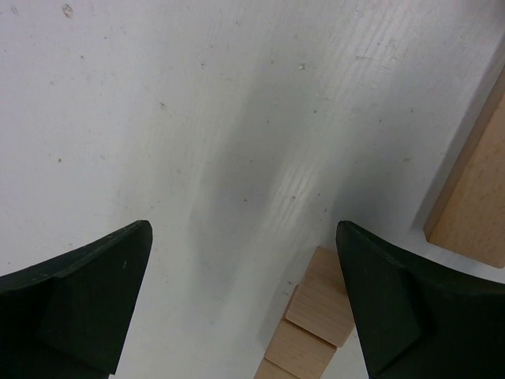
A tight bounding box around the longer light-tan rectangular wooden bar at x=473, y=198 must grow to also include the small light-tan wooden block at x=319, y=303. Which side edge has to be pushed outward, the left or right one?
Left

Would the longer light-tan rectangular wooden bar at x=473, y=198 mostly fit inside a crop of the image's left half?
No

